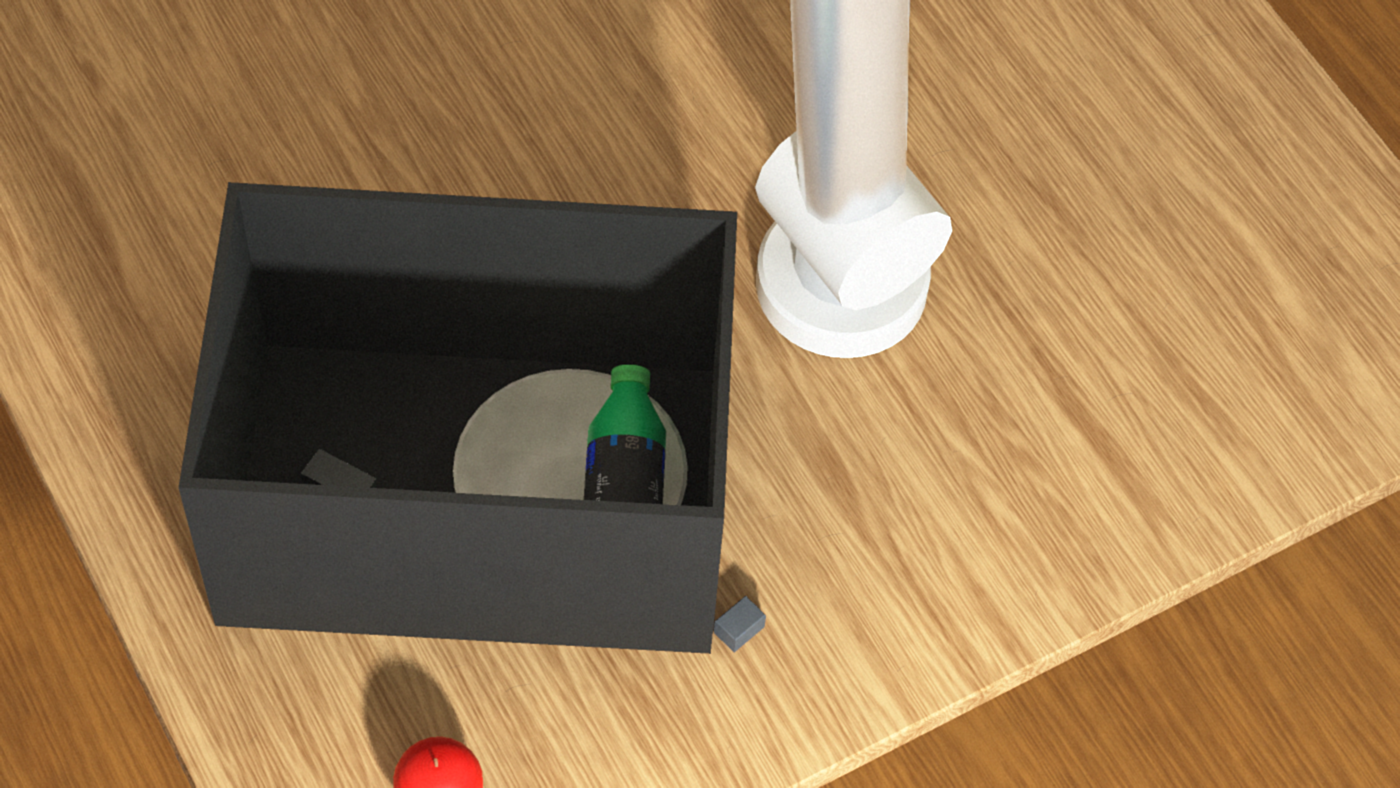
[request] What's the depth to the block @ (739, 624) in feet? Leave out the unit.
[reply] 6.7
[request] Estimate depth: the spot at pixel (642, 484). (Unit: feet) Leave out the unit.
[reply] 6.5
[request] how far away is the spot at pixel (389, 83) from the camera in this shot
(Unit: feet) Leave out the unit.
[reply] 7.6
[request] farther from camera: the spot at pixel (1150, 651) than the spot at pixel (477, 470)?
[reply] yes
